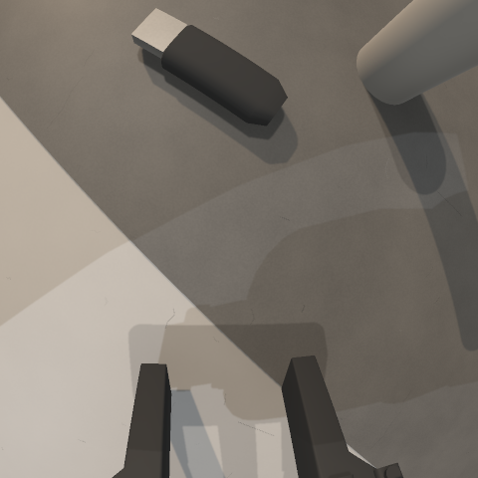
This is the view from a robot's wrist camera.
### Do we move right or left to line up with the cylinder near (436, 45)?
right

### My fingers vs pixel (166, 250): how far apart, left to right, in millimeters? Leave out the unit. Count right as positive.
-20

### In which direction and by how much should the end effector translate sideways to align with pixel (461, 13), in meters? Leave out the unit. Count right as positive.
0.058

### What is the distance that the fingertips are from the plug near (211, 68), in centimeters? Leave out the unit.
10.4

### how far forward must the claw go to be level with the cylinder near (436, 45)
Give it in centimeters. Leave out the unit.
2.3

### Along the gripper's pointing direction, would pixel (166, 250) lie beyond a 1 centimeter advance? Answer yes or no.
yes

